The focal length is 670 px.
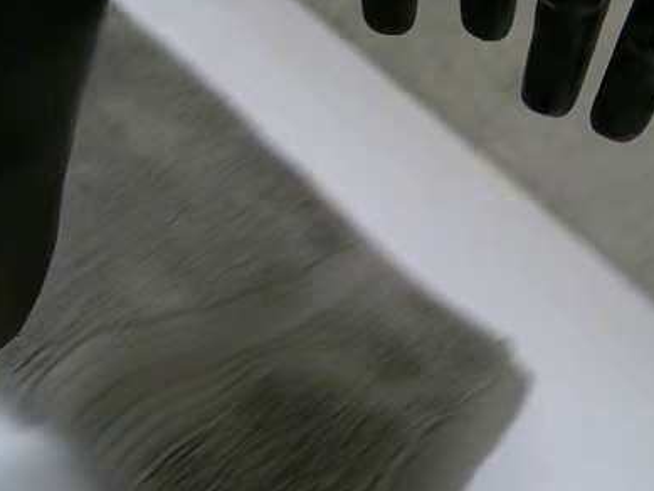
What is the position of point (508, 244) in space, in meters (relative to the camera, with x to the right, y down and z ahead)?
(0.131, 0.000, 0.473)

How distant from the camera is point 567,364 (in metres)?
0.359

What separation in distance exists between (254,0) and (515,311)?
0.384 metres

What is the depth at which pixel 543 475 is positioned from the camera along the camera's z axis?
264 millimetres

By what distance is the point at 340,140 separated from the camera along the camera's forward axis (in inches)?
17.96

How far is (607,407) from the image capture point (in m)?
0.345

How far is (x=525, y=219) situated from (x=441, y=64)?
17.7 centimetres

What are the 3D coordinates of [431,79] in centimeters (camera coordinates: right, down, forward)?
(9.9, -15.6, 63.1)

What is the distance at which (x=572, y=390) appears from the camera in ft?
1.104

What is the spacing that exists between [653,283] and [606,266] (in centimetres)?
4.4

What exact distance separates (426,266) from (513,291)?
71mm

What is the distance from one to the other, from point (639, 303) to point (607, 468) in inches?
10.98

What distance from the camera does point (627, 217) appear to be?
56.5 cm

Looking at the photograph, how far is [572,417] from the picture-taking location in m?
0.315

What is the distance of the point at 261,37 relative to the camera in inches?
21.18

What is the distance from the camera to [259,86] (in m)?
0.450

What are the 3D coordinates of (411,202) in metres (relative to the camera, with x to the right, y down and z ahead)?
(0.055, -0.028, 0.435)

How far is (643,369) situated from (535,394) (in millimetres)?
151
